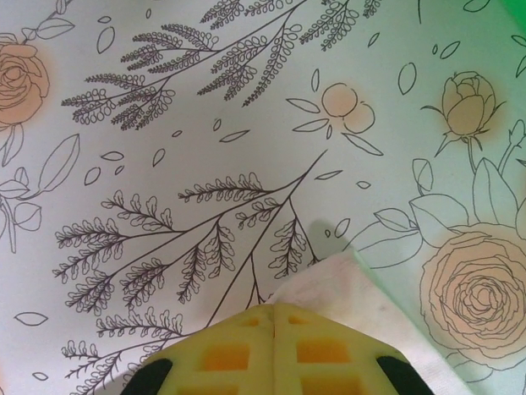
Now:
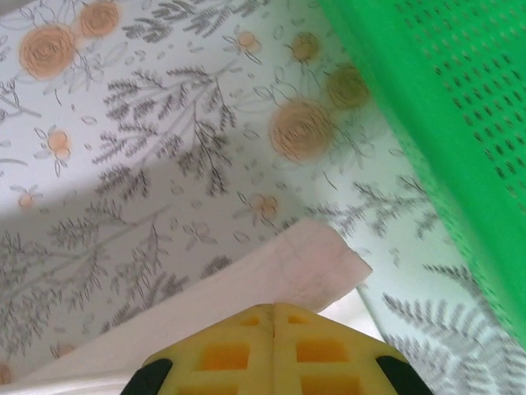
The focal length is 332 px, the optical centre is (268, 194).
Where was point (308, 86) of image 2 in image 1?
[488, 196]
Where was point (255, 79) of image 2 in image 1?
[374, 191]
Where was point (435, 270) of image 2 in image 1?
out of view
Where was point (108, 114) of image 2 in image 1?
[70, 301]
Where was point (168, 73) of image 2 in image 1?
[182, 196]
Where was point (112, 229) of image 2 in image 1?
out of view
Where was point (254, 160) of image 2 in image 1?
hidden
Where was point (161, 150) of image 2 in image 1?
hidden
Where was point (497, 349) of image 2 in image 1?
out of view
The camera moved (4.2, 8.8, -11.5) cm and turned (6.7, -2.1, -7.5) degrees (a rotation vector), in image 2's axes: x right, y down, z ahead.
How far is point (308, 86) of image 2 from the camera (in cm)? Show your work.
Same point in image 1: (488, 196)
Lens distortion: small
Corrected for the turn = (488, 196) rotated by (-6.7, 2.1, 7.5) degrees = (504, 266)
Disparity in x = 504 − 308 = 196 px
Pixels from centre = 504 − 268 = 236 px
Depth = (focal length × move right − pixels from centre × move ahead) ÷ disparity = (332 × 4.2 − 236 × (-11.5)) ÷ 196 = (1394.4 − (-2714)) ÷ 196 = 4108.4 ÷ 196 = 21.0 cm
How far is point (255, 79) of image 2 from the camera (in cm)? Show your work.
Same point in image 1: (374, 191)
Lens distortion: small
Corrected for the turn = (374, 191) rotated by (-6.7, 2.1, 7.5) degrees = (385, 245)
Disparity in y = 245 − 79 = 166 px
Pixels from centre = 245 − 194 = 51 px
Depth = (focal length × move down − pixels from centre × move ahead) ÷ disparity = (332 × 8.8 − 51 × (-11.5)) ÷ 166 = (2921.6 − (-586.5)) ÷ 166 = 3508.1 ÷ 166 = 21.1 cm
